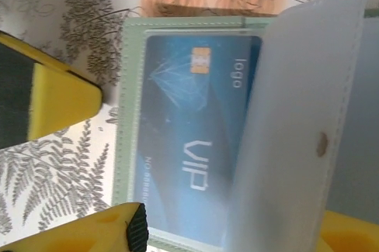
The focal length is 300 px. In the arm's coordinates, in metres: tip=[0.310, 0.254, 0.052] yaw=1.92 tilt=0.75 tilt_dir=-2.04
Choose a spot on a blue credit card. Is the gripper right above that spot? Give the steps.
Blue credit card: pixel (188, 139)
Going straight down, the gripper lands at: (240, 199)
Gap right in the picture ≈ -0.024 m
Gap up in the picture ≈ 0.022 m
Picture right, in the arm's axes = (cos(yaw), sin(yaw)) = (cos(1.92), sin(1.92)) = (-0.342, 0.940)
Picture up, in the arm's axes = (-sin(yaw), cos(yaw)) = (-0.940, -0.342)
Move = gap right * picture right + gap up * picture up = -0.024 * (-0.342, 0.940) + 0.022 * (-0.940, -0.342) = (-0.012, -0.030) m
Target = tip + move = (0.310, 0.254) + (-0.012, -0.030) = (0.298, 0.224) m
Length of the move = sqrt((-0.012)^2 + (-0.030)^2) = 0.032 m
Lined up (within 0.02 m)? 0.032 >= 0.02, so no
